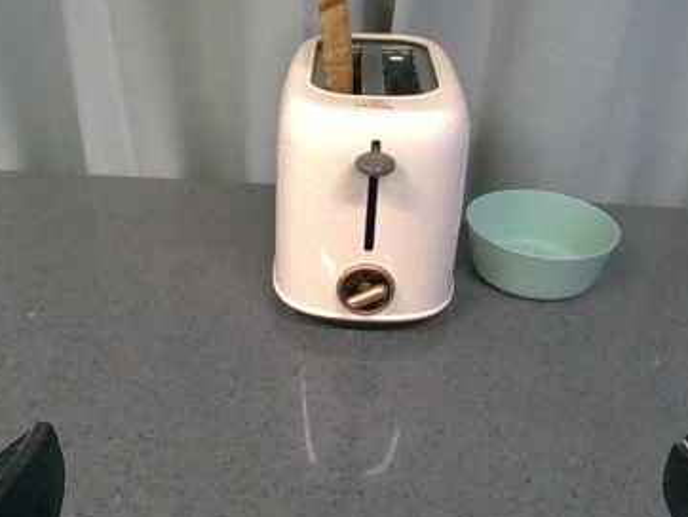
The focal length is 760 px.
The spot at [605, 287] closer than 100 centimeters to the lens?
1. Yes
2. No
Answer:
1
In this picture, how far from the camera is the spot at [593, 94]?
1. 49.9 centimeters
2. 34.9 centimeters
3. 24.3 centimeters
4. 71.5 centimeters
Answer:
4
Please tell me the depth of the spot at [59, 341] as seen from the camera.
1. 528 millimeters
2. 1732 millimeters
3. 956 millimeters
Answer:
1
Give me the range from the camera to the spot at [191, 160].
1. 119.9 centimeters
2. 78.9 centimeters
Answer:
2
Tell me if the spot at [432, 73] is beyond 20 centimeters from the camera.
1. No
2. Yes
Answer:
2
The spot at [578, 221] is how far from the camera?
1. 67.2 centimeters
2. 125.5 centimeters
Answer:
1
